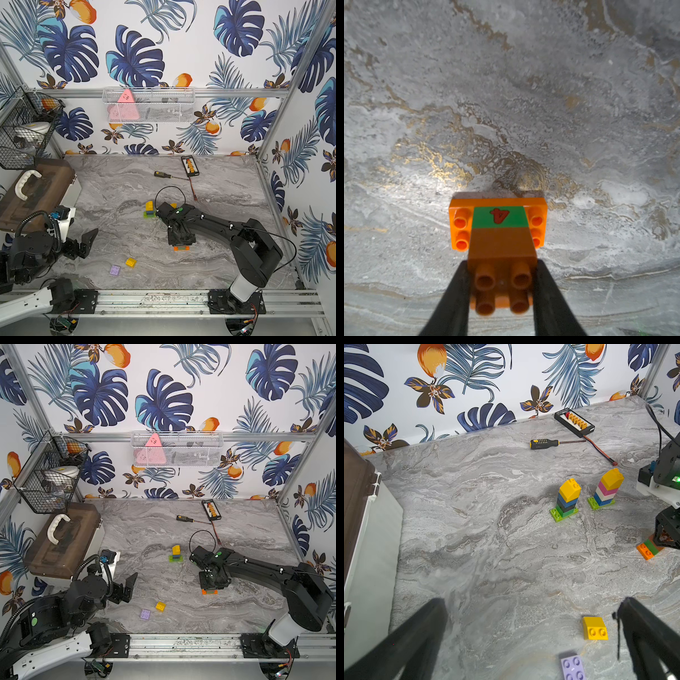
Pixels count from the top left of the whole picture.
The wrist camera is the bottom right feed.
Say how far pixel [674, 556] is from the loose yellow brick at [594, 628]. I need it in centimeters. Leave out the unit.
24.8
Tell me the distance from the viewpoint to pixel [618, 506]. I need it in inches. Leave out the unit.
17.9
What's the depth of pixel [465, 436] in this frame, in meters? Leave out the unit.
0.646
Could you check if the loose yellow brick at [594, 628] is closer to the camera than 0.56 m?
Yes.
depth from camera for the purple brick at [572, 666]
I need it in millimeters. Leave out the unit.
288
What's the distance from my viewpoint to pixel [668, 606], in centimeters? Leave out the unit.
33.1
